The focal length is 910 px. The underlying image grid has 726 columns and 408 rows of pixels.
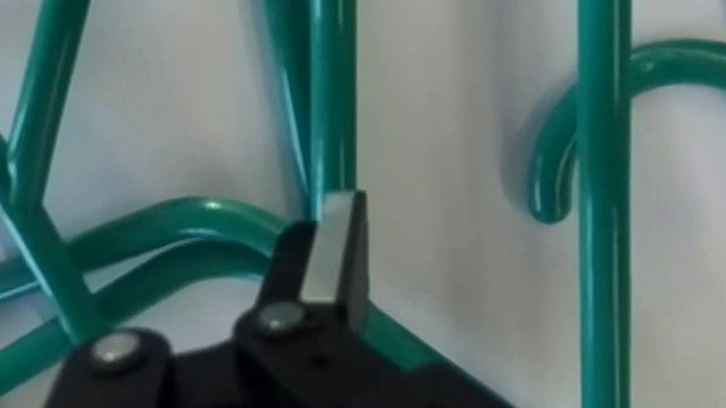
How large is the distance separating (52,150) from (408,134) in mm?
75

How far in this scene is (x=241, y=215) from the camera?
0.638 feet

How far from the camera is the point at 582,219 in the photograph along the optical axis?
0.173m

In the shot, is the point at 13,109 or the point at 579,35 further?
the point at 13,109

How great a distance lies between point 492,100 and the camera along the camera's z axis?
0.609ft

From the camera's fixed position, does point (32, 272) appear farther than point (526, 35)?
Yes

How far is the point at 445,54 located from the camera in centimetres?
18.4

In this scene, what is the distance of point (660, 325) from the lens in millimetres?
197

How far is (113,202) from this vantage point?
207mm

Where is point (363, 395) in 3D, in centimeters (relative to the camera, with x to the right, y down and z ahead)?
(0.0, 2.0, 9.8)

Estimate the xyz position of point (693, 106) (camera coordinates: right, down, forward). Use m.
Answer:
(0.068, -0.020, 0.180)

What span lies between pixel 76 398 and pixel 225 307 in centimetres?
10.5

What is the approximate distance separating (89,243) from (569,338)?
0.108m

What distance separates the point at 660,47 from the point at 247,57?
0.085m

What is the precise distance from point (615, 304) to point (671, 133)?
0.037 m

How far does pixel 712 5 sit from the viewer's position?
17.2 centimetres

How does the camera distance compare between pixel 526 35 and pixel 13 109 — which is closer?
pixel 526 35

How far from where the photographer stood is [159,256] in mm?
206

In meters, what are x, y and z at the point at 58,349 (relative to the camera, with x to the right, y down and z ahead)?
(-0.068, 0.032, 0.215)

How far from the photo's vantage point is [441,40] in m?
0.183

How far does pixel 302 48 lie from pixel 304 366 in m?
0.087
